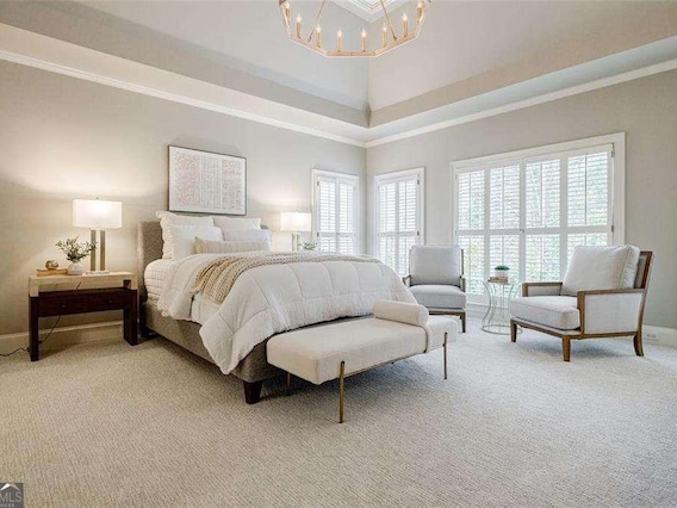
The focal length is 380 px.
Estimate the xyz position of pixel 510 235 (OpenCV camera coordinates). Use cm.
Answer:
(225, -24, 499)

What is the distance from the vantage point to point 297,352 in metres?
2.09

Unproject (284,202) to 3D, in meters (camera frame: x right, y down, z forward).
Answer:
(-0.82, -0.78, 5.67)

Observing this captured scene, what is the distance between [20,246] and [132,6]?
2.57 m

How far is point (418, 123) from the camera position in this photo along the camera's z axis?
18.6ft

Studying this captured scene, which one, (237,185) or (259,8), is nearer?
(259,8)

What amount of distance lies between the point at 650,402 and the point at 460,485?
66.6 inches

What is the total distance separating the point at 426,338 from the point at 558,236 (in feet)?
9.61

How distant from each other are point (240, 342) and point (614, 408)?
231 cm

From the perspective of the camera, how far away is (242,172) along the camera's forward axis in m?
5.15

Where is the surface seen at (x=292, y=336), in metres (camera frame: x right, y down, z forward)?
(-0.28, 0.50, 2.28)

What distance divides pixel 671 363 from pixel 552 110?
9.83ft

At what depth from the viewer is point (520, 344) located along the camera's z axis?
3.85 meters

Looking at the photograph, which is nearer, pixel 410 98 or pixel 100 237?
pixel 100 237

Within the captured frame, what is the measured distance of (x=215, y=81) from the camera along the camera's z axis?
4270mm

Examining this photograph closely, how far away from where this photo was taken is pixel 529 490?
5.02 feet

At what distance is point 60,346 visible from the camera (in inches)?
145

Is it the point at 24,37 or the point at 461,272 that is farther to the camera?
the point at 461,272

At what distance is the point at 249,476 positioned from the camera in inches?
63.4

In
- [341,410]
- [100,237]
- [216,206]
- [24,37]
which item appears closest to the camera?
[341,410]

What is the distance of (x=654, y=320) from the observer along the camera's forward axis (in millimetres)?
3937

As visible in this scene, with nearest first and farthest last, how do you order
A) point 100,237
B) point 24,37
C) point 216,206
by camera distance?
point 24,37 → point 100,237 → point 216,206

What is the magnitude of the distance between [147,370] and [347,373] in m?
1.83
